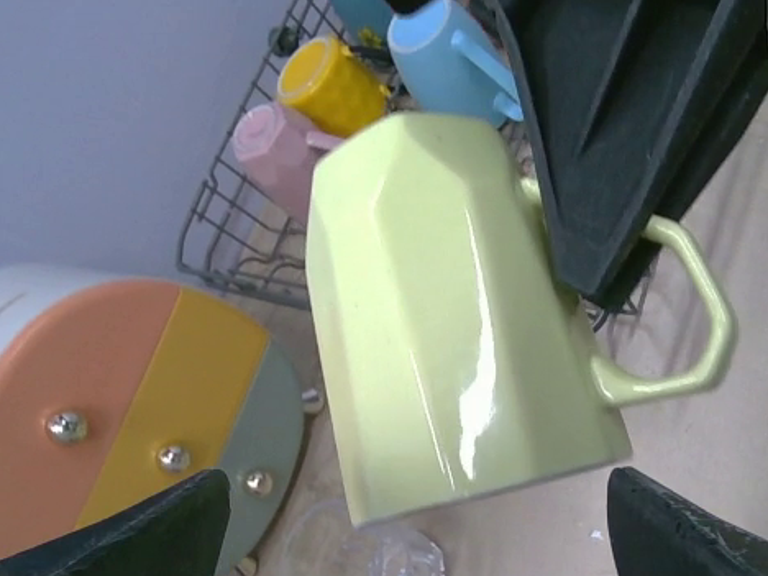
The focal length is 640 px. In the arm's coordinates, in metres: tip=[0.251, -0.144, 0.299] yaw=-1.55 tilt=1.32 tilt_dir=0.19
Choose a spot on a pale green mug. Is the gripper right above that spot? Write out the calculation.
Pale green mug: pixel (473, 386)
Where the gripper would land: (420, 488)
Gap right in the image ≈ 0.015 m
Gap up in the image ≈ 0.023 m
Image right, in the arm's axes = (cos(yaw), sin(yaw)) = (cos(-1.55), sin(-1.55)) = (0.021, -1.000)
Image up, in the arm's axes = (-sin(yaw), cos(yaw)) = (1.000, 0.021)
Move = gap right · image right + gap up · image up = 0.015 · (0.021, -1.000) + 0.023 · (1.000, 0.021) = (0.023, -0.015) m
New position = tip + move = (0.251, -0.144) + (0.023, -0.015) = (0.274, -0.159) m
Length of the move = √(0.023² + (-0.015)²) = 0.027 m
Lined up (within 0.02 m)? 0.027 ≥ 0.02, so no
